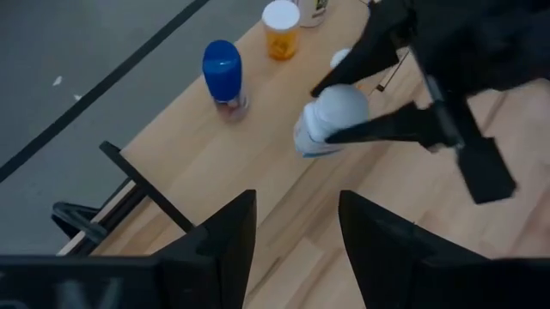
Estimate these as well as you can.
If the white bottle @ (x=337, y=112) drifted to the right in the image, would it gain clearance from the blue-topped bottle @ (x=222, y=63)?
Answer: Yes.
Rotate this image 180 degrees: would the white bottle @ (x=337, y=112) then appear lower than the white cap @ (x=281, y=17)?
Answer: No.
In image terms, which way, right or left, should the gripper shift to go from the white bottle @ (x=337, y=112) over to the blue-topped bottle @ (x=222, y=63)?
Answer: Left.
